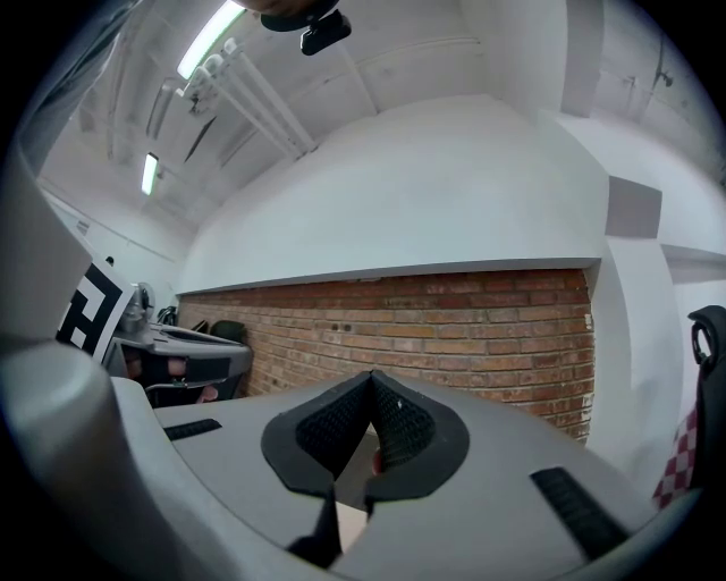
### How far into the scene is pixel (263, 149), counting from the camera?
1.496 m

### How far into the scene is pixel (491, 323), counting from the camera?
0.544 m

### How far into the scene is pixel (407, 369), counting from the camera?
0.616 m

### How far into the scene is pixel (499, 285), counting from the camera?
0.568 m

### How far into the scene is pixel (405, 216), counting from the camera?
0.664 m

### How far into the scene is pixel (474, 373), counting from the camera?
0.516 m

